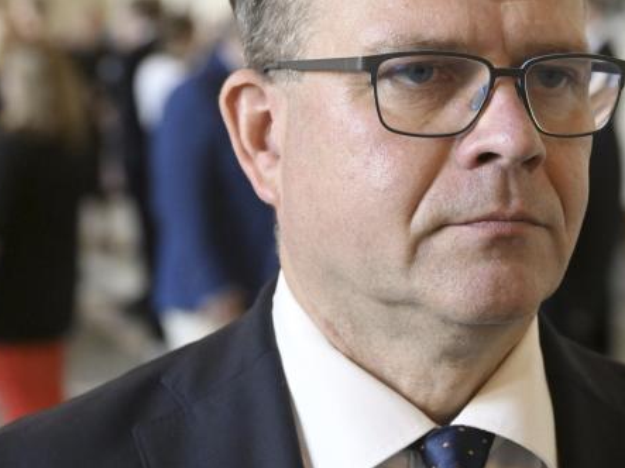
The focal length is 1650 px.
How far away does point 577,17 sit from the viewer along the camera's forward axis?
1.69 m

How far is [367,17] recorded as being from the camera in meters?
1.64

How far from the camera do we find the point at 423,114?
1.62 meters

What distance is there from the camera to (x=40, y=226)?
20.3ft

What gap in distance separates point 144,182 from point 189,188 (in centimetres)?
668

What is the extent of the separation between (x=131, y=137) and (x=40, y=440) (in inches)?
423

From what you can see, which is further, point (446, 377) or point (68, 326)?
point (68, 326)

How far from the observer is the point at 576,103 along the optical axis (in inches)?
66.2

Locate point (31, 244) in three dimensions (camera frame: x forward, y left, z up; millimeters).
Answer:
(6144, 1024, -38)

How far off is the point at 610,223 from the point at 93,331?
566 centimetres

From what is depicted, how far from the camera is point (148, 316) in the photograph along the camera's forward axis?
34.8 ft

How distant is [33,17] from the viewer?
1064 centimetres

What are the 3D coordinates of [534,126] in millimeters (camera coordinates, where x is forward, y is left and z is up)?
(1608, -217, 106)

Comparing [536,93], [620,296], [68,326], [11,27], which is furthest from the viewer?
[620,296]

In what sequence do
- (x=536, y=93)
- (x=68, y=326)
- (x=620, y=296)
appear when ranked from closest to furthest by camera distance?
1. (x=536, y=93)
2. (x=68, y=326)
3. (x=620, y=296)

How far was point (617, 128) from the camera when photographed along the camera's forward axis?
22.8 feet

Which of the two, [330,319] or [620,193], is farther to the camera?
[620,193]

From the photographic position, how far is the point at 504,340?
1723 millimetres

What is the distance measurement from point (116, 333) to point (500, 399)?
1002 centimetres

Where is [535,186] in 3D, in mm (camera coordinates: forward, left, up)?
(1625, -220, 47)

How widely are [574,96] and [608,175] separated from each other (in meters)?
5.24

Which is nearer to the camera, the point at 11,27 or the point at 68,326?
the point at 68,326

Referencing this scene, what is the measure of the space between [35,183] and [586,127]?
15.3 feet
